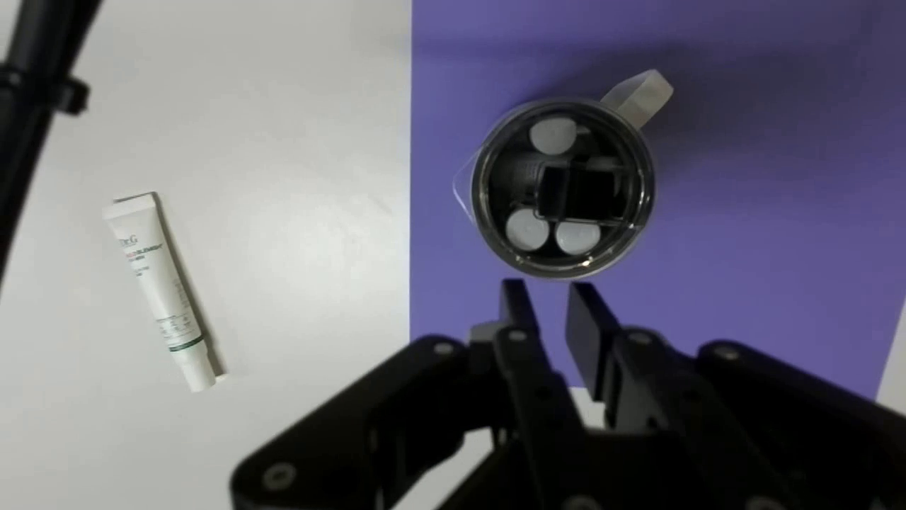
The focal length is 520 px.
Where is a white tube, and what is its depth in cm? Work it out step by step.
Location: (161, 291)
Opposite edges: (125, 200), (214, 383)
Apparent size = sqrt((214 - 125)^2 + (383 - 200)^2) = 203 px
Physical size: about 14.2 cm
Distance = focal length * physical size / apparent size = 520 * 14.2 / 203 = 36.4 cm
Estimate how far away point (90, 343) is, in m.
0.391
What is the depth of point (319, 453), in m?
0.087
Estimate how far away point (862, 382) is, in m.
0.363
